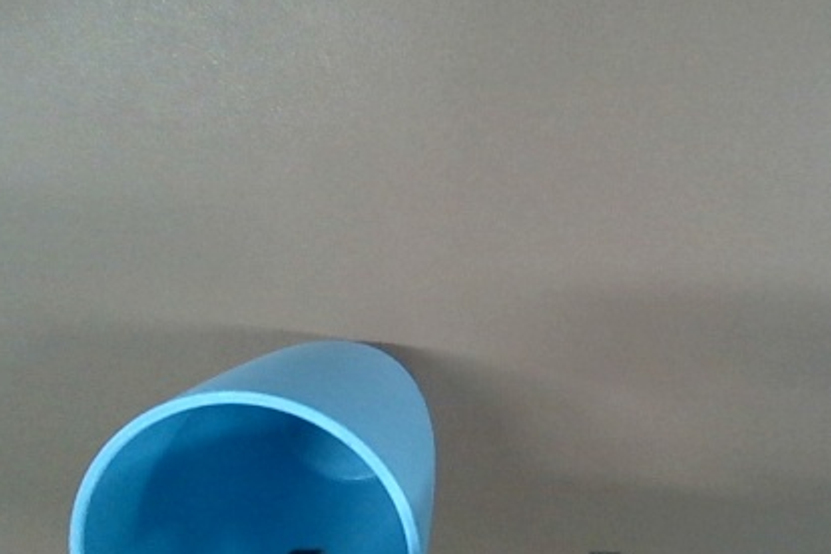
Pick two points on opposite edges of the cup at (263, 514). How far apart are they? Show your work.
Real size ≈ 7.5 cm
Opposite edges: (81, 484), (426, 542)
Size in the image = sqrt((426 - 81)^2 + (542 - 484)^2) = 350 px
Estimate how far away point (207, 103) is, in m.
0.254
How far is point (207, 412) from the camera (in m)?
0.220
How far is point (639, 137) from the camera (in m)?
0.255
